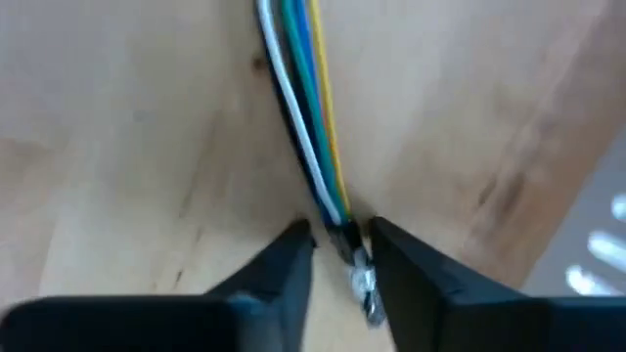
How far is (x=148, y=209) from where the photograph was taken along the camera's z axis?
94 millimetres

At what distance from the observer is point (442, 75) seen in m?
0.093

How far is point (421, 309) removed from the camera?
6.6cm

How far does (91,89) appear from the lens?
0.267 feet

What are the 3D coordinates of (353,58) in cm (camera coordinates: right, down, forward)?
(1.1, -3.3, 8.8)

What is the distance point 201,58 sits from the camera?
0.082 metres

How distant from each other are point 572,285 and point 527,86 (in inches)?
3.39

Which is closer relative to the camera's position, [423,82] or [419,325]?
[419,325]

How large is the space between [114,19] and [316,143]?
0.059 meters

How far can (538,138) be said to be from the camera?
0.104 metres

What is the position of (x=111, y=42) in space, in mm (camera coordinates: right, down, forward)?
(-51, -34, 79)

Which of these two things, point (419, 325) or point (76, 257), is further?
point (76, 257)

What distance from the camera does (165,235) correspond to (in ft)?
0.318

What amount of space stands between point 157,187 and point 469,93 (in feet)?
0.316

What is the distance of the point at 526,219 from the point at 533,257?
0.058ft

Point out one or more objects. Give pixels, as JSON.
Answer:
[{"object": "dark band", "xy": [344, 238]}]

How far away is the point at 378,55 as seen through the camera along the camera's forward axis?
0.290 ft

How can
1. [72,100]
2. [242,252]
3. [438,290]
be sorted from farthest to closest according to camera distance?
[242,252]
[72,100]
[438,290]
